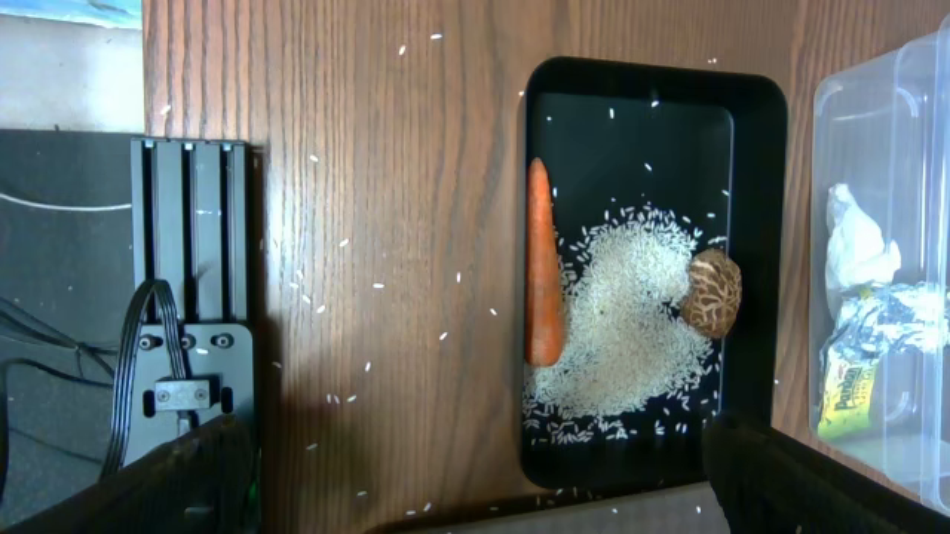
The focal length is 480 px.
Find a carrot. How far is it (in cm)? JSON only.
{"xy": [545, 306], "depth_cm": 30.9}
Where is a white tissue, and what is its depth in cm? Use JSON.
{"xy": [863, 261], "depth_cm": 36.3}
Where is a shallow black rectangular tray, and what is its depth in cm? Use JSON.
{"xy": [618, 116], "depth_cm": 33.5}
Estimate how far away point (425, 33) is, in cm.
30.6
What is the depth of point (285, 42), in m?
0.290
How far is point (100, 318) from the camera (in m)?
0.295
